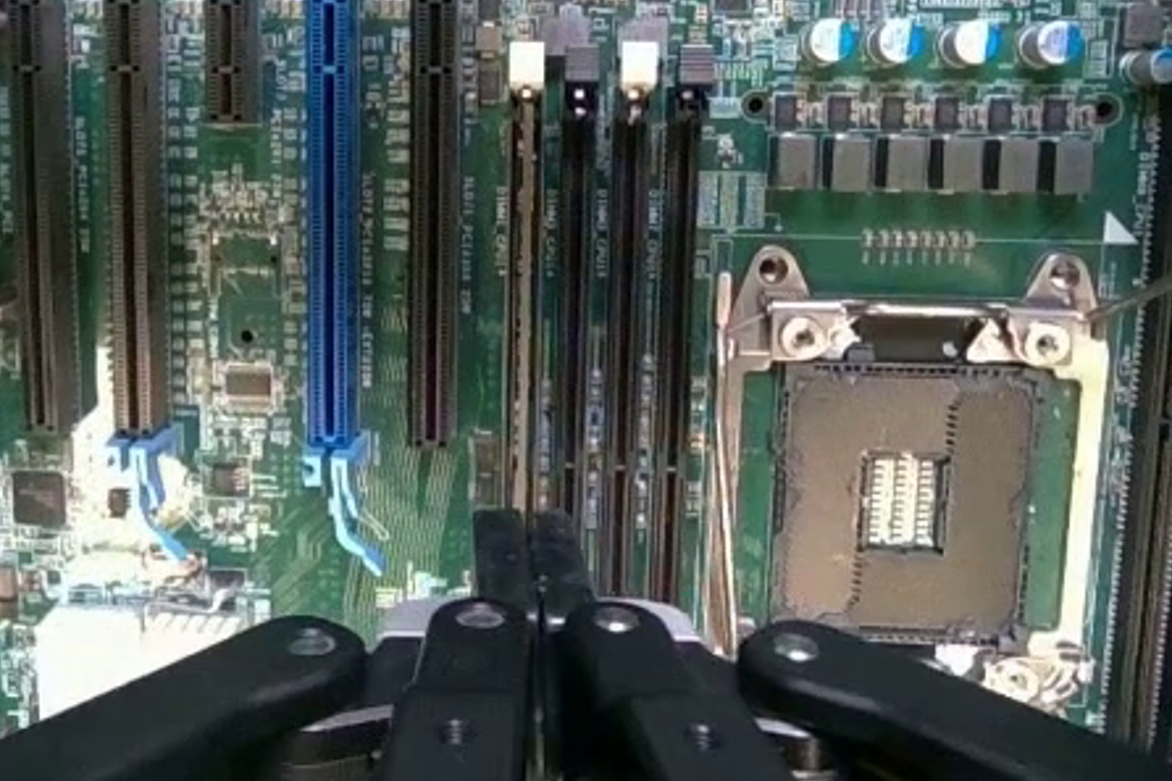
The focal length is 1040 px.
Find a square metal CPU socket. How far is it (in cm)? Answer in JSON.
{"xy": [902, 490], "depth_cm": 20.7}
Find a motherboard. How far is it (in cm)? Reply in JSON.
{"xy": [337, 166], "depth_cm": 20.1}
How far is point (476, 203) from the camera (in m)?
0.21
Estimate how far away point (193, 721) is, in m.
0.09
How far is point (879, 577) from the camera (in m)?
0.21
